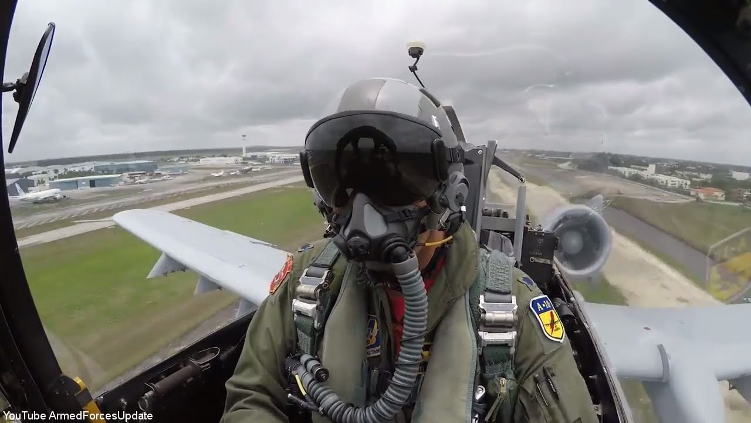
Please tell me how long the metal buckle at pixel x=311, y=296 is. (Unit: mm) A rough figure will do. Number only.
101
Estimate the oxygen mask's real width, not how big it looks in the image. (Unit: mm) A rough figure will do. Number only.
129
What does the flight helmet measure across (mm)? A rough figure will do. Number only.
236
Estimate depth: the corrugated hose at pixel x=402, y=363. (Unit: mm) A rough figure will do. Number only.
700
